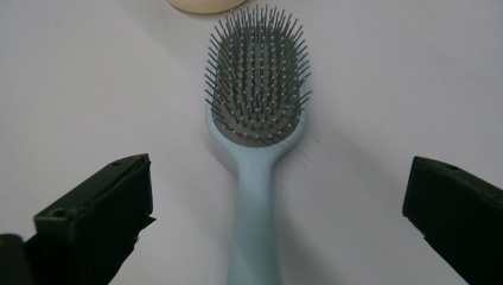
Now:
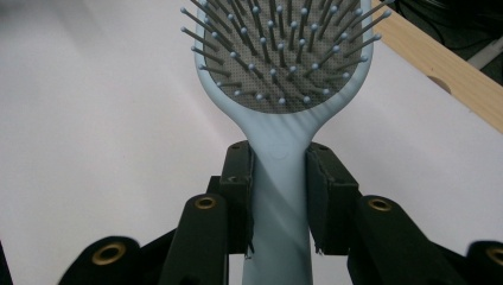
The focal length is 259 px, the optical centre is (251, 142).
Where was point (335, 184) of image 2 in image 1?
on the gripper
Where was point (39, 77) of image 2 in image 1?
out of view
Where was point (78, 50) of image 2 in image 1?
out of view
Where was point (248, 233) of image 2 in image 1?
on the gripper
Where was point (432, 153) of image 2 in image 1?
[440, 39]
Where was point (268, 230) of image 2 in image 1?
moved
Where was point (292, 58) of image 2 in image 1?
moved
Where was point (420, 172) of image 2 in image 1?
[429, 62]
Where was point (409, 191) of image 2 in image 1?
[420, 84]
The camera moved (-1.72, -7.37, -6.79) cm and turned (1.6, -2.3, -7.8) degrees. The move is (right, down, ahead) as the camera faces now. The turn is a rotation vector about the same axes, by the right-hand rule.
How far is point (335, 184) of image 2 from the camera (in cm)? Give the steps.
In image 1: it moves with the camera, so can't triangulate
Estimated depth ≈ 6.9 cm
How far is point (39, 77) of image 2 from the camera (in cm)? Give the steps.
In image 1: out of view, so can't triangulate
Estimated depth ≈ 33.2 cm
